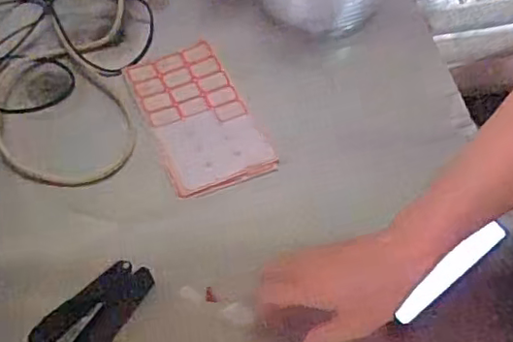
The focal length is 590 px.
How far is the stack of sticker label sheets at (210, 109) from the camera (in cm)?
72.0
